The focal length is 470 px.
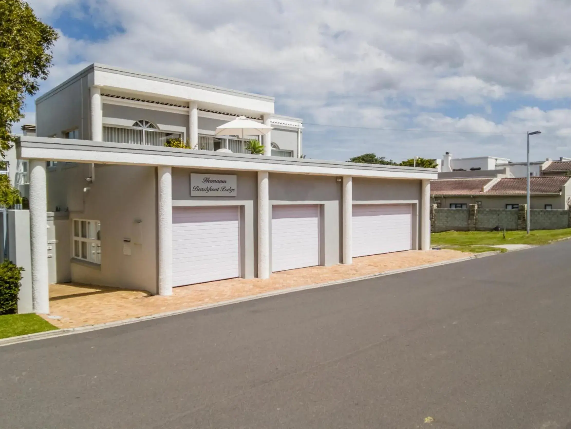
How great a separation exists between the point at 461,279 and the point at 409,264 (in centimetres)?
338

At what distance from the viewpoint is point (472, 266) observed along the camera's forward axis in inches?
684

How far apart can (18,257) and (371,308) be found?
7705 millimetres

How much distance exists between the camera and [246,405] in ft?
17.9

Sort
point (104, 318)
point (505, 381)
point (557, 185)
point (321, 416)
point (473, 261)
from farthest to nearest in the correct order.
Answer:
1. point (557, 185)
2. point (473, 261)
3. point (104, 318)
4. point (505, 381)
5. point (321, 416)

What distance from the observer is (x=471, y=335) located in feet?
27.2

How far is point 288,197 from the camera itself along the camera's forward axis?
15943 mm

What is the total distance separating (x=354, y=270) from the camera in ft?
53.6

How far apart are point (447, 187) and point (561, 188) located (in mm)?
10610

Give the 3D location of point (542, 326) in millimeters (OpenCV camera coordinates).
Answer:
(4709, 2058, 8810)

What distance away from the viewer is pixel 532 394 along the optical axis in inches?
226

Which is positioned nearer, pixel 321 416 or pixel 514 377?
pixel 321 416

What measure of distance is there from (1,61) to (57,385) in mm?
8483

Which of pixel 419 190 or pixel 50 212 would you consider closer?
pixel 50 212

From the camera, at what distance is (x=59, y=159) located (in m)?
10.5

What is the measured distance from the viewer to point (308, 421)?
5061 millimetres

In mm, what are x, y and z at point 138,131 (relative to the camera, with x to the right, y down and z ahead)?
(-5507, -3120, 17671)

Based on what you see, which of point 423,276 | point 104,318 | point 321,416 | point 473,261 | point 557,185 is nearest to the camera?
point 321,416

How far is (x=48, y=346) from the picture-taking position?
8.01 meters

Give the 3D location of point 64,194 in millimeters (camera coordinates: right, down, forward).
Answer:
(-8066, -715, 17165)

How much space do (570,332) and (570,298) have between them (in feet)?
10.9

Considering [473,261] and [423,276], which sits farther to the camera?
[473,261]

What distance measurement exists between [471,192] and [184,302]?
40261 mm
